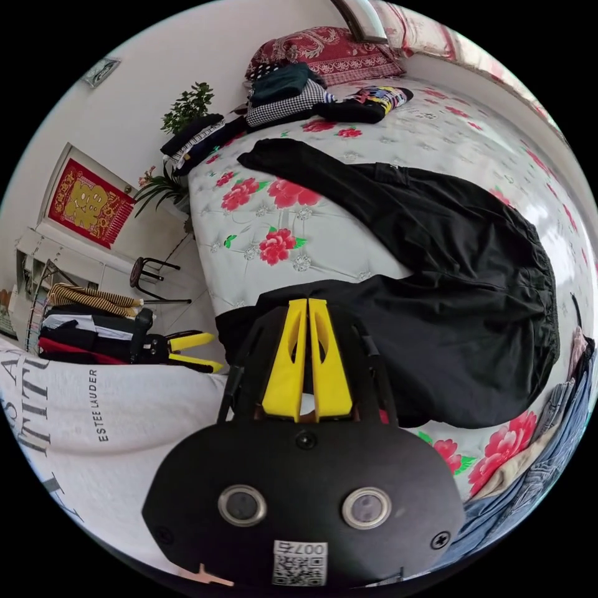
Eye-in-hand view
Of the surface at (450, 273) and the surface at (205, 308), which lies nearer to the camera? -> The surface at (450, 273) is closer to the camera.
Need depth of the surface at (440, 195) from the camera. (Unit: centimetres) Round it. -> That's 21 cm.
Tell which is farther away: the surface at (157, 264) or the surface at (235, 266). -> It would be the surface at (157, 264).
